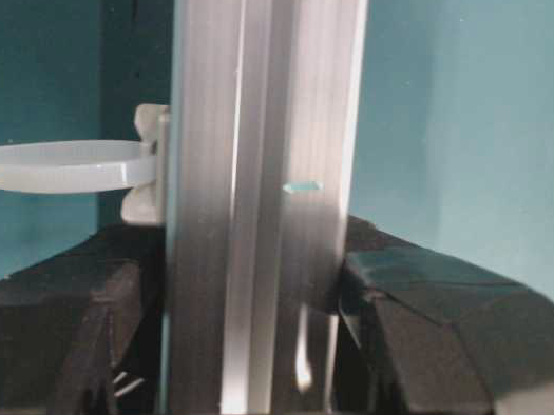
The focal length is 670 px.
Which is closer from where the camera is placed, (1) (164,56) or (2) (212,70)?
(2) (212,70)

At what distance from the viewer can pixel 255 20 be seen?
0.337ft

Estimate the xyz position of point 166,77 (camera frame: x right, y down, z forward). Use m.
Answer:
(-0.026, -0.031, 0.159)

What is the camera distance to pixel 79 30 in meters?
0.15

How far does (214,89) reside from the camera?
10.4cm

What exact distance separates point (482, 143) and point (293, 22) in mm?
83

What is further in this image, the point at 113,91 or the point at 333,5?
the point at 113,91

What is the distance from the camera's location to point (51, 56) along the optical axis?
0.512 ft

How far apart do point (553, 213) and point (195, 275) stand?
108 mm

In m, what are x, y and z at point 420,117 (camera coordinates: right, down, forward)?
(0.035, -0.022, 0.167)

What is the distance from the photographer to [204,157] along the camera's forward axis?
0.344 ft

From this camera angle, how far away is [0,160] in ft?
0.45

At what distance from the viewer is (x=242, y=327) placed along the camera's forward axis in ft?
0.36

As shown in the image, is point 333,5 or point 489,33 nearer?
point 333,5

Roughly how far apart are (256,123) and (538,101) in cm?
9.3

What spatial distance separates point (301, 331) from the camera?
0.11 metres

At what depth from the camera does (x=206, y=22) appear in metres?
0.10

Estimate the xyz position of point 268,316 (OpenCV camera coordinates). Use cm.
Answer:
(-0.1, 1.8, 11.0)

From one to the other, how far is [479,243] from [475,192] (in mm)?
14
